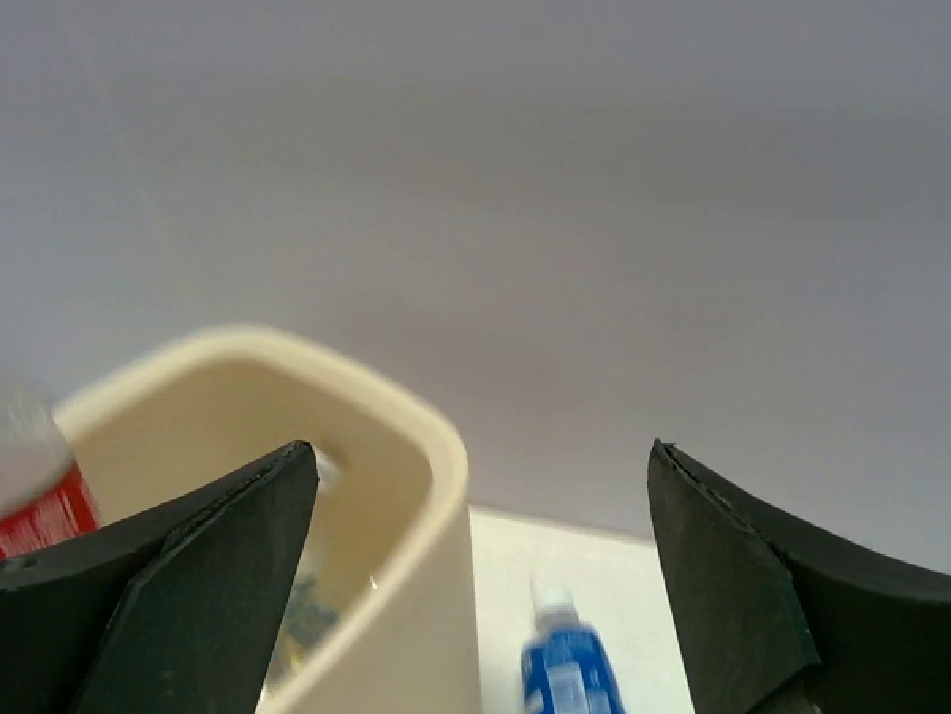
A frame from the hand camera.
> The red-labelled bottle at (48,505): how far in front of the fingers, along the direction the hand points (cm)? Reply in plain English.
The along-axis distance from the fingertips to the red-labelled bottle at (48,505) works out to 2.8 cm.
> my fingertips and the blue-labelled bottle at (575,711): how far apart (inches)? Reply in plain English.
The straight-line distance between the gripper tips and the blue-labelled bottle at (575,711) is 11.7 in.
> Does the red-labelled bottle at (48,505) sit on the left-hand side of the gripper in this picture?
Yes.
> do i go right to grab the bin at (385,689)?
No.
